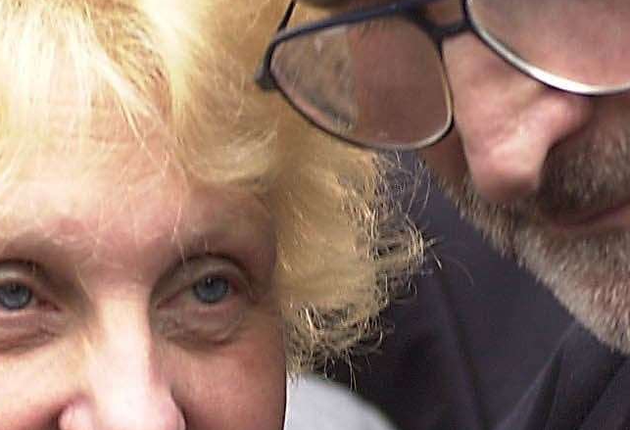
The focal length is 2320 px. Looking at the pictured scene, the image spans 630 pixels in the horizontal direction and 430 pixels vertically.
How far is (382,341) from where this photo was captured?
353 cm

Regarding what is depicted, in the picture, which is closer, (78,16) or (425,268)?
(78,16)

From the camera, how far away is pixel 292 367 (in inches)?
95.8

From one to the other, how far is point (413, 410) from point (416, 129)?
1499 millimetres

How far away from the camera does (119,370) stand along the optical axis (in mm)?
2061

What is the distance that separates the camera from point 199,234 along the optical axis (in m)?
2.10

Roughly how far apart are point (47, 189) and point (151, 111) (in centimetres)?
12

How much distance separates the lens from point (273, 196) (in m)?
2.21

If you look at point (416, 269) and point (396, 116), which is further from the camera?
point (416, 269)

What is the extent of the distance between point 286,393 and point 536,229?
0.32m

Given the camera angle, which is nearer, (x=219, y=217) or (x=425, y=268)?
(x=219, y=217)

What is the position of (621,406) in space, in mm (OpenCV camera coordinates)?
(337, 210, 2546)

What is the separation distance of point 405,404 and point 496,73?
1673mm

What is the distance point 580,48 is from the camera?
202 centimetres

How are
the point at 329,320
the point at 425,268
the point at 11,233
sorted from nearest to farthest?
the point at 11,233, the point at 329,320, the point at 425,268

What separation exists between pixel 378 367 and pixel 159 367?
61.6 inches

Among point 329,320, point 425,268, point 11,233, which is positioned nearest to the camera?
point 11,233

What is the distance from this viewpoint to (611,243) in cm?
211

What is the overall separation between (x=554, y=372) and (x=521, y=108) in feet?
2.72

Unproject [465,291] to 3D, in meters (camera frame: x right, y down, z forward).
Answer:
(0.23, 0.12, 3.57)

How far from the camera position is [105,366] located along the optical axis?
2065mm

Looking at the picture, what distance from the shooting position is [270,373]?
7.19ft

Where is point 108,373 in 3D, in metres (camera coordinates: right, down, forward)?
(-0.18, 0.14, 2.06)
